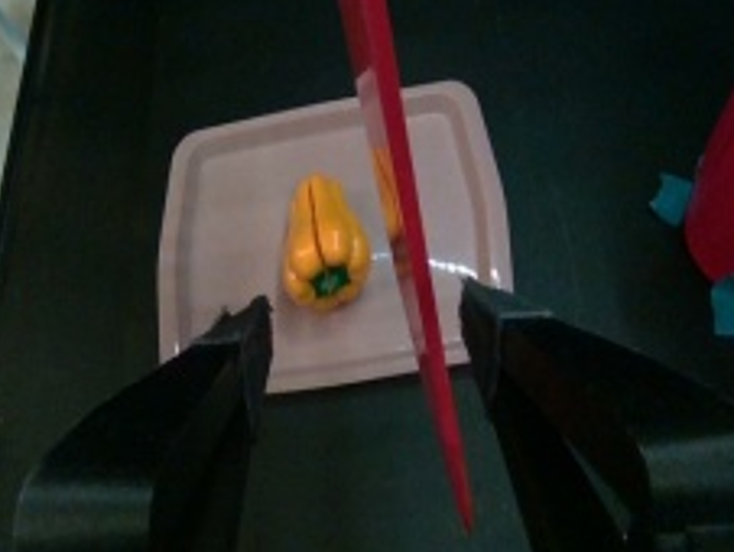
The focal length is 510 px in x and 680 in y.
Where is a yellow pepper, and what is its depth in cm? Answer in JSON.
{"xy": [329, 248], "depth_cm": 29.2}
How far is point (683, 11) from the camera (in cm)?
37.0
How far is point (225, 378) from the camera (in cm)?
10.3
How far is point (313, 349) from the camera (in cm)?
31.7
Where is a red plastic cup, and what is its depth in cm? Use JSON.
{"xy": [719, 222], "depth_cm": 27.0}
